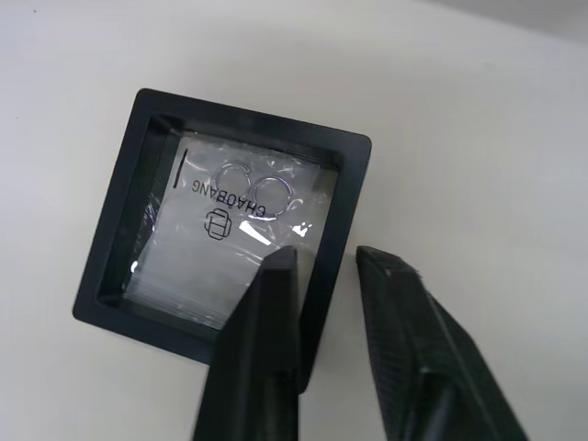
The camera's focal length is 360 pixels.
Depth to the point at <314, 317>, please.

~9 centimeters

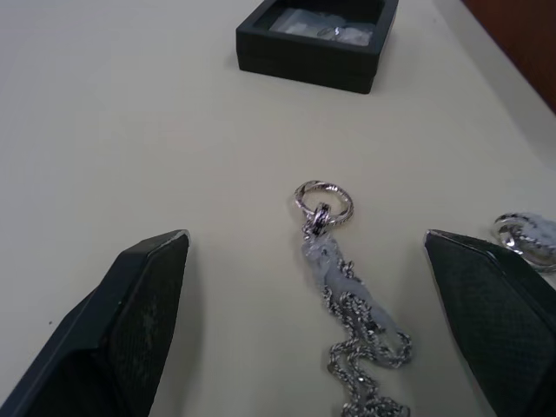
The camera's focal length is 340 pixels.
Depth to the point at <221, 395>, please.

~8 centimeters

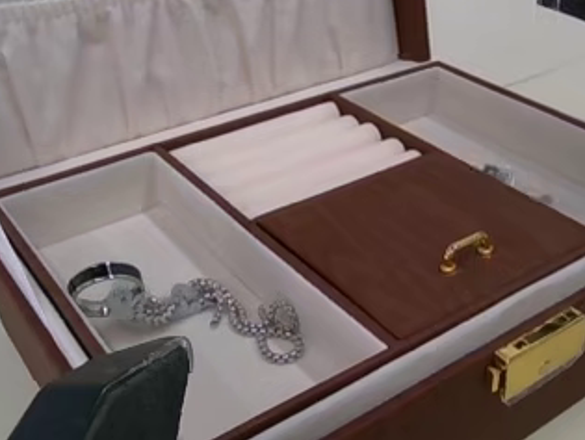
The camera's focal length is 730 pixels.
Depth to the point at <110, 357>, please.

~9 centimeters

